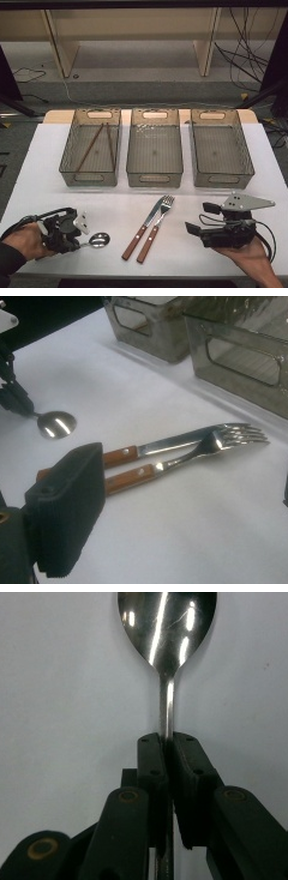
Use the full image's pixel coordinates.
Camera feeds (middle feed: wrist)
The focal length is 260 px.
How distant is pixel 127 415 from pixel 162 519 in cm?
13.4

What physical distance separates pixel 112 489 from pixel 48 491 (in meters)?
0.16

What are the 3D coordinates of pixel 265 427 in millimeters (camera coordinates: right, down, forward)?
(113, -12, 230)

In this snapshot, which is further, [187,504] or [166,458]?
[166,458]

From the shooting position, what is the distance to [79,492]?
0.08 metres

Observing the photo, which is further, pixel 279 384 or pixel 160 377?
pixel 160 377

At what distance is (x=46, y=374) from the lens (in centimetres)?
41.2

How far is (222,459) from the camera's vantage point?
0.22 meters

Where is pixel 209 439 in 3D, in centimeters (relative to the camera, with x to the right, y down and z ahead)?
(5.7, -0.1, 22.2)

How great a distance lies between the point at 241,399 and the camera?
26.3cm

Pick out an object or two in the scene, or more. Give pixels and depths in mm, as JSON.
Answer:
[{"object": "fork", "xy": [206, 445], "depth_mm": 221}, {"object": "knife", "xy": [175, 441], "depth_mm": 245}]

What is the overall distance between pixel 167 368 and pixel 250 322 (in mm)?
123

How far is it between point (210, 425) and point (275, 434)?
0.06m

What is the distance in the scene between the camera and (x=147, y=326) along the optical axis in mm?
359

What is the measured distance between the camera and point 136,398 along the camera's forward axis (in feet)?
1.03

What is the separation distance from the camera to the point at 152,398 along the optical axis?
0.30 meters

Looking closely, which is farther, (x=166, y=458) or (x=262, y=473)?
(x=166, y=458)

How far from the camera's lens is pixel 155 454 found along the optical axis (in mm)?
246
